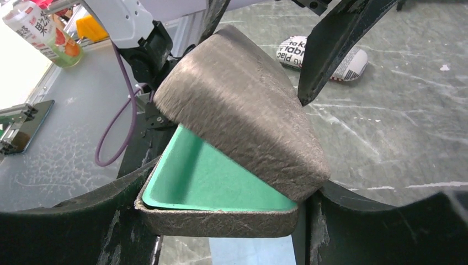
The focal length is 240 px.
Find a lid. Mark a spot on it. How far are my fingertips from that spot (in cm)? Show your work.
Where the fingertips would meet: at (229, 161), depth ≈ 14.9 cm
Lid: at (224, 93), depth ≈ 7.6 cm
Forward = object depth - fingertip depth = 7.6 - 14.9 = -7.3 cm
Right of the fingertips ≈ 0.1 cm
Down from the fingertips ≈ -3.1 cm
Straight-line distance = √(forward² + right² + down²) = √((-7.3)² + 0.1² + (-3.1)²) = 7.9 cm
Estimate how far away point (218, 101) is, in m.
0.075
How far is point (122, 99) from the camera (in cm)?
57.0
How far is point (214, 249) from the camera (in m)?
0.324
